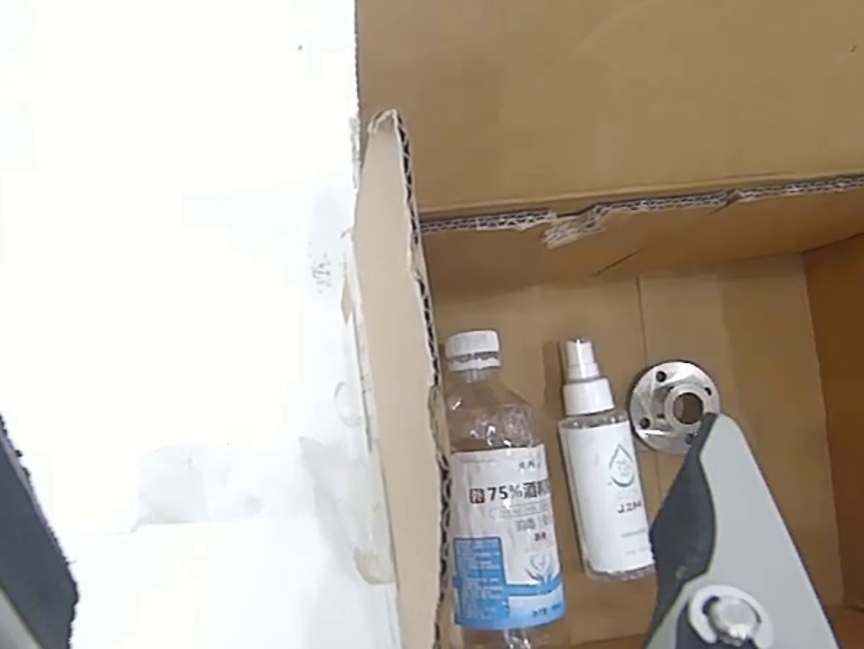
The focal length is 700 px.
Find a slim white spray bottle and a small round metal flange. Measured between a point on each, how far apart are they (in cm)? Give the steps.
Slim white spray bottle: at (608, 487), depth ≈ 39.6 cm
Small round metal flange: at (669, 394), depth ≈ 41.1 cm
Offset across the image ≈ 6.8 cm
Depth offset = 41.1 − 39.6 = 1.5 cm
Total distance = √(offset across the image² + depth offset²) = √(6.8² + 1.5²) = 7.0 cm
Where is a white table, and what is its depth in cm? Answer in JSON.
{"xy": [16, 120], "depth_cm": 41.5}
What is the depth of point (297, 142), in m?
0.425
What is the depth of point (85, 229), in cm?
41.6
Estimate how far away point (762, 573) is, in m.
0.090
